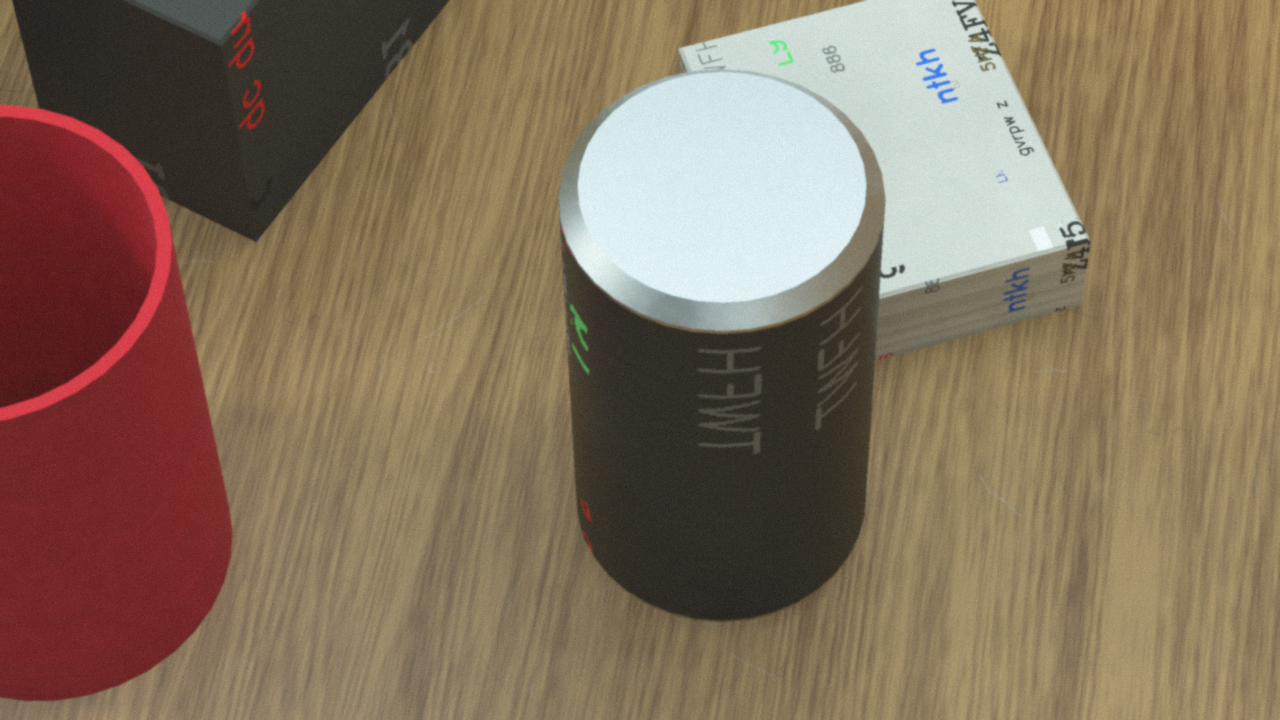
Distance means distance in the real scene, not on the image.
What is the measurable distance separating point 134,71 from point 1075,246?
22.2 cm

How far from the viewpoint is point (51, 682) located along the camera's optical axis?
2.595ft

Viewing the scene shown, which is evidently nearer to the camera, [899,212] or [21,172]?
[21,172]

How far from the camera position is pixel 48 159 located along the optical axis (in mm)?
759

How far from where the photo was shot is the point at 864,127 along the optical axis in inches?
33.48

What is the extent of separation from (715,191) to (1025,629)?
14.4 centimetres

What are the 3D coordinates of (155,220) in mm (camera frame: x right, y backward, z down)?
(-99, -733, -28)

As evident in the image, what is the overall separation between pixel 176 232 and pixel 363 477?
0.086 meters

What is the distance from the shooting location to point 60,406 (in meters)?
0.710

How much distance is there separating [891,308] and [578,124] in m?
0.104

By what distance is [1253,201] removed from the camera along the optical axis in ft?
2.854

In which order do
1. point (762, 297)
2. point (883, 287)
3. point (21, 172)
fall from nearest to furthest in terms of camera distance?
point (762, 297) → point (21, 172) → point (883, 287)

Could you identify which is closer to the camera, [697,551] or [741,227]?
[741,227]

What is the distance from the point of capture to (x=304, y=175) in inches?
34.46

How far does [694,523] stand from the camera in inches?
30.23

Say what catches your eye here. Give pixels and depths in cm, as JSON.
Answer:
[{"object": "can", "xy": [721, 339], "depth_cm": 71.0}]

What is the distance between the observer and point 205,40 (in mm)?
807

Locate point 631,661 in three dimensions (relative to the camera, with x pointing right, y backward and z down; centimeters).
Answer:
(-0.2, -80.1, 6.7)
